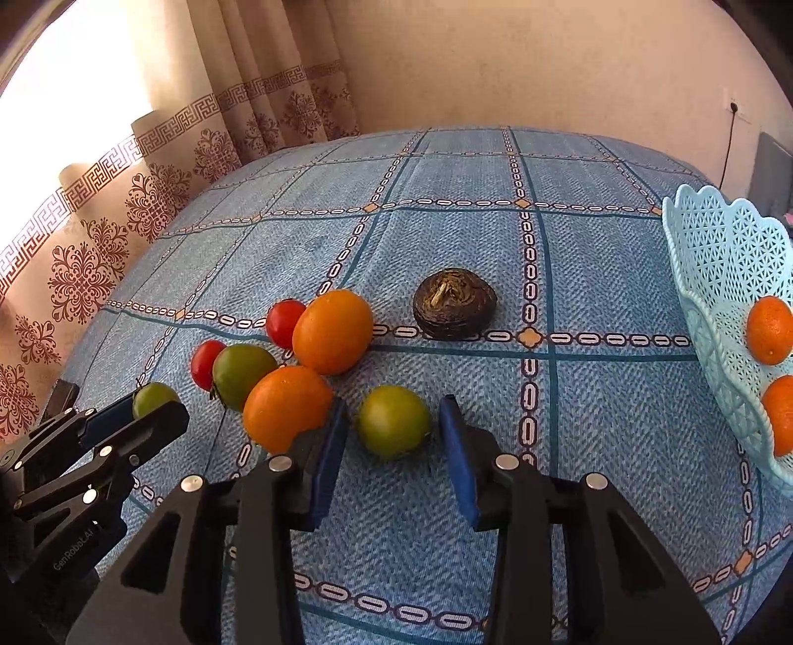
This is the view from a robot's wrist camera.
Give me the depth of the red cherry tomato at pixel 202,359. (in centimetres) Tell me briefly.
Maybe 14.2 cm.
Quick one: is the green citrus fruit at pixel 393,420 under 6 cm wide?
Yes
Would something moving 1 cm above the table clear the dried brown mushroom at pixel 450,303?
No
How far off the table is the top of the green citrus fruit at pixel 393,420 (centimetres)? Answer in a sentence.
It reaches 2.2 cm.
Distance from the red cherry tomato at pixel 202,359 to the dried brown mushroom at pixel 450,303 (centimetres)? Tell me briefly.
Close to 13.2 cm.
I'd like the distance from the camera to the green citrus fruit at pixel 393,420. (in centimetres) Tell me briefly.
Somewhere near 10.7 cm.
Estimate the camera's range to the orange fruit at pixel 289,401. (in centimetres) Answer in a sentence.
I'd estimate 11.2 cm.
